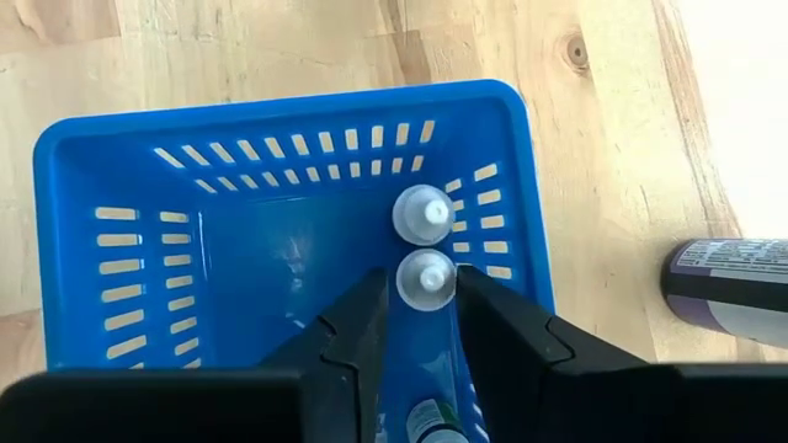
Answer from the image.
Prompt: What lateral and vertical jog brings the TCP onto the line toward the blue basket located at (147, 172)? Reply in plain English.
Response: Needs 7.6 centimetres to the left and 3.0 centimetres up to point at the blue basket located at (147, 172).

